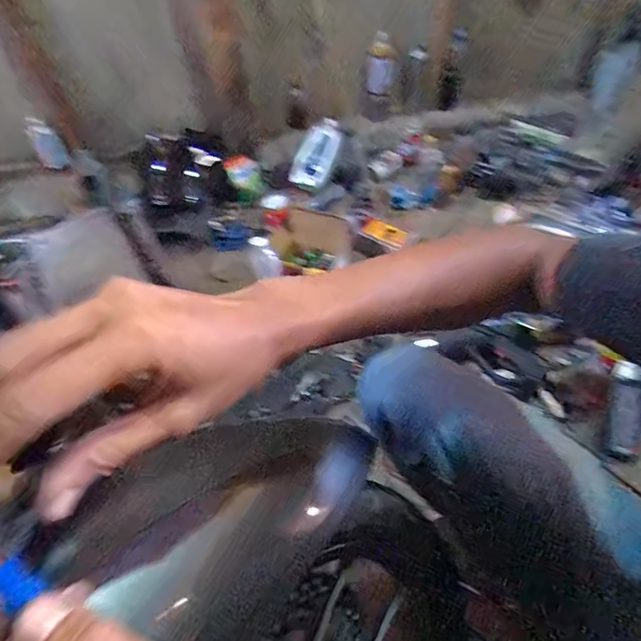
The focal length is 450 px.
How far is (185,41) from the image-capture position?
1.418 meters

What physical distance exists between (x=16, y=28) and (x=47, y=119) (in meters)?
0.280

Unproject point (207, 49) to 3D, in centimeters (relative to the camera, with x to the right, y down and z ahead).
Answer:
(-36.2, -86.9, 144.0)

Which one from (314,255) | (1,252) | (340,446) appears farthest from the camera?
(1,252)

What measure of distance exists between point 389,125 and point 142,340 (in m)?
1.567

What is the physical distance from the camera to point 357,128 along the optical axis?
1.629 meters

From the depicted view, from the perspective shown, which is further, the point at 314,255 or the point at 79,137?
the point at 79,137

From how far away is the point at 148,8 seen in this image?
1.360 metres

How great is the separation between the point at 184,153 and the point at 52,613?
146.2cm

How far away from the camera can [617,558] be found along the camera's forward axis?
0.467 m

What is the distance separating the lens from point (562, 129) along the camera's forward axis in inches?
56.74

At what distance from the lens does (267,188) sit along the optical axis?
4.941 ft

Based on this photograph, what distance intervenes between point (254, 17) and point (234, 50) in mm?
115

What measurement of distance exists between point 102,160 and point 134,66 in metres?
0.352

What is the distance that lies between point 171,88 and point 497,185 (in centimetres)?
111.8

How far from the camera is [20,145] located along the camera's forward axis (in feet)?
5.226

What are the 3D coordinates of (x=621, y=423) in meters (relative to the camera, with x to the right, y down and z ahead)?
(0.529, 0.182, 0.790)

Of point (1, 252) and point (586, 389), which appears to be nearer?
point (586, 389)

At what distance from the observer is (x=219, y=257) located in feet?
4.171

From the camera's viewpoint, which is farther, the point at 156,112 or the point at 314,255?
the point at 156,112

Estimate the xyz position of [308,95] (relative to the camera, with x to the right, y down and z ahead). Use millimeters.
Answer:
(-40, -754, 1502)

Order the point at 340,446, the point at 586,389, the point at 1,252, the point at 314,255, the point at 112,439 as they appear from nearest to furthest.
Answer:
the point at 112,439
the point at 340,446
the point at 586,389
the point at 314,255
the point at 1,252

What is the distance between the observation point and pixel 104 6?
53.26 inches
